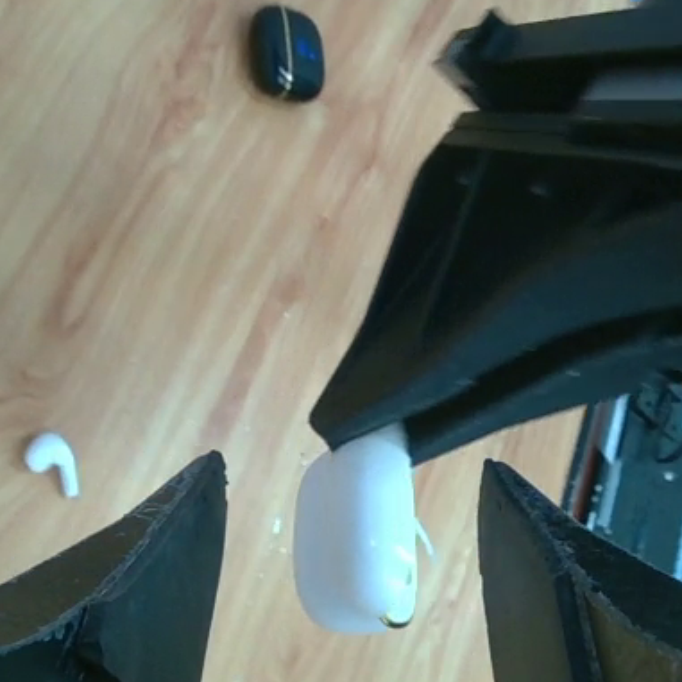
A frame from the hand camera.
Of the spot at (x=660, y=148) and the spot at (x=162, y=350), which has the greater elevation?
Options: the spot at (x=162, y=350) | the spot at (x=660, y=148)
the spot at (x=660, y=148)
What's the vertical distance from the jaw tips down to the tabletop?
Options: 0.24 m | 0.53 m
0.24 m
